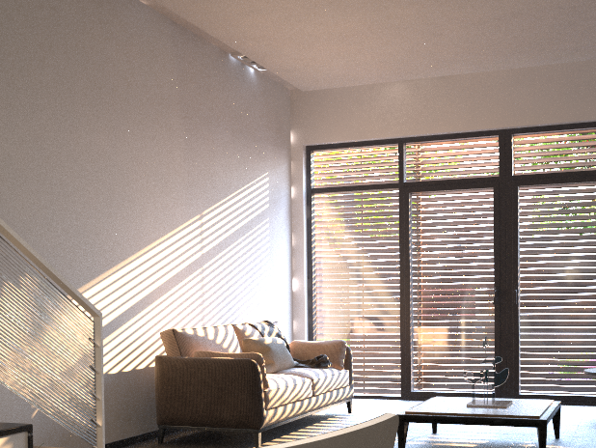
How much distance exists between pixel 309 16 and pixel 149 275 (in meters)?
2.47

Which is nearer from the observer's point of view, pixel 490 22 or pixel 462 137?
pixel 490 22

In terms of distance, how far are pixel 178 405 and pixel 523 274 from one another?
14.1 feet

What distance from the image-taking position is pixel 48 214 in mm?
5893

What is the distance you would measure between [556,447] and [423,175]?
4.08 metres

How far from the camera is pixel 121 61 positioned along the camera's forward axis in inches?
270

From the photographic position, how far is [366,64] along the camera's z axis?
858cm

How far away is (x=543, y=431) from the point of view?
5607 millimetres

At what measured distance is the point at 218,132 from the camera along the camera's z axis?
27.3 ft

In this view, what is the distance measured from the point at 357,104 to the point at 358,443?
28.5ft

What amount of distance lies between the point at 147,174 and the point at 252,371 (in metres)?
1.90

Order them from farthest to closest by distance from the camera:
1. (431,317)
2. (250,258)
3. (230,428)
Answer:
(431,317) > (250,258) > (230,428)

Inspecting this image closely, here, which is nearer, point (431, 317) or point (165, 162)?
point (165, 162)

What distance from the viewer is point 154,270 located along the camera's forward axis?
7.11 m

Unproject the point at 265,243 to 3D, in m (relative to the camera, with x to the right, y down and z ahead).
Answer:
(-0.35, 0.22, 9.21)

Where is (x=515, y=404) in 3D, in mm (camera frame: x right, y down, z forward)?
(1657, 1363, 6367)

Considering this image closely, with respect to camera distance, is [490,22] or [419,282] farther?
[419,282]

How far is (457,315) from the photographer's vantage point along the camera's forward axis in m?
9.29

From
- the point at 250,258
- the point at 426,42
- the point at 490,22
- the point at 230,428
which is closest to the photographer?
the point at 230,428

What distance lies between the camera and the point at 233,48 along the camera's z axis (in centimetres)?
804

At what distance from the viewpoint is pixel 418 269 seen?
9.50 m

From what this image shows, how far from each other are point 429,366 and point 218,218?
2.98 meters

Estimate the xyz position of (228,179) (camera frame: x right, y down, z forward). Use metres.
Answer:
(-0.68, -0.43, 8.46)
